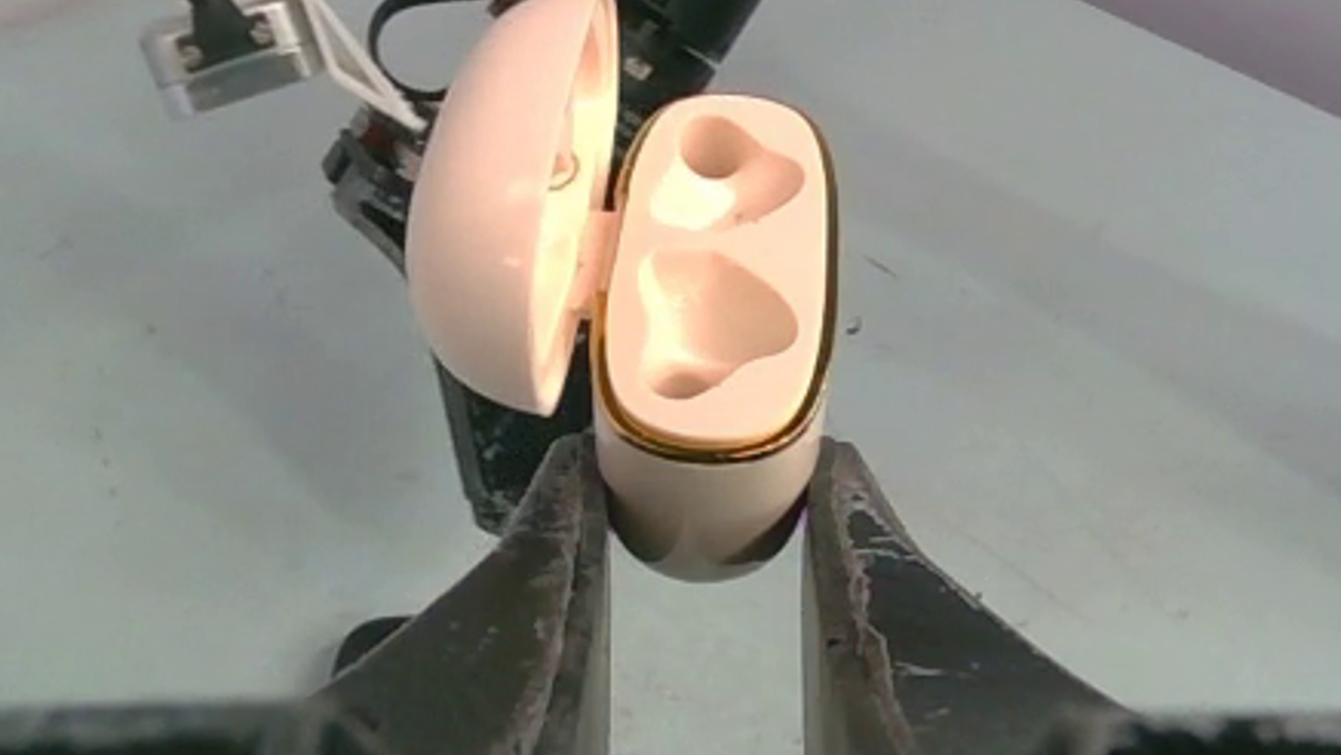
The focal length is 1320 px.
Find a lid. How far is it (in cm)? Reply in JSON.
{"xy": [513, 158], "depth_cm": 11.6}
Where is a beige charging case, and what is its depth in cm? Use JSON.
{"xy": [695, 256], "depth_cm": 12.8}
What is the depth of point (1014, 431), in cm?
54.9
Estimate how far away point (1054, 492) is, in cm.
52.7
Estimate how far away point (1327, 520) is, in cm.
53.4
